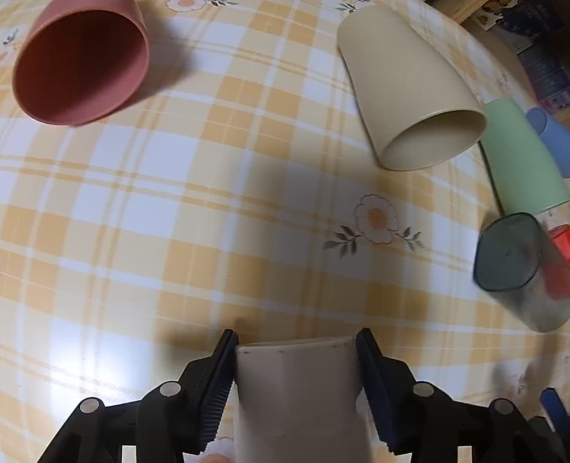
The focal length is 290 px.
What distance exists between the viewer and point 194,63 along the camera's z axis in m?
0.15

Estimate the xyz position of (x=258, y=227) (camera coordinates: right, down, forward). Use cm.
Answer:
(-1.3, -0.2, 14.1)

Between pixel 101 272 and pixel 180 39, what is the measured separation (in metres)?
0.15

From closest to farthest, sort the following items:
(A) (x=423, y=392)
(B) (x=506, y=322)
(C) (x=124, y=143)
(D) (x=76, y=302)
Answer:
1. (A) (x=423, y=392)
2. (D) (x=76, y=302)
3. (C) (x=124, y=143)
4. (B) (x=506, y=322)

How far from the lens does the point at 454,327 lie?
0.547ft

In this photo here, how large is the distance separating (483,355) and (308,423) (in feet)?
0.60

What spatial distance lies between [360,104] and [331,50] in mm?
67

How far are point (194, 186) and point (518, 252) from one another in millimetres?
203

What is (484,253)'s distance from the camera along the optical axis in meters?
0.18

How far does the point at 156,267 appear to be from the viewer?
12.3cm

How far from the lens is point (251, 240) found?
139mm

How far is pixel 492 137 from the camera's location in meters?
0.19

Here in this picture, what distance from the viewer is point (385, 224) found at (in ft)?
0.54

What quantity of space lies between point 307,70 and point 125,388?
8.45 inches

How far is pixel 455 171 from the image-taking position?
0.645 ft

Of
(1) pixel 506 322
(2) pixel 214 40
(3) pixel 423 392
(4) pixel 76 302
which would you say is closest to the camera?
(3) pixel 423 392

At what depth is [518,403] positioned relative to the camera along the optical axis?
182 mm

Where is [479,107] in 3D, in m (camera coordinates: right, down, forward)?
(0.100, -0.069, 0.115)

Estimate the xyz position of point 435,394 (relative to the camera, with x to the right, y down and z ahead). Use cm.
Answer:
(4.4, 4.7, 6.6)

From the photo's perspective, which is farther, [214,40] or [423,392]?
[214,40]

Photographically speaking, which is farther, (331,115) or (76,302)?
(331,115)

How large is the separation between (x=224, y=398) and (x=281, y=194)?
0.330ft

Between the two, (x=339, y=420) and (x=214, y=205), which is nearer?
(x=339, y=420)
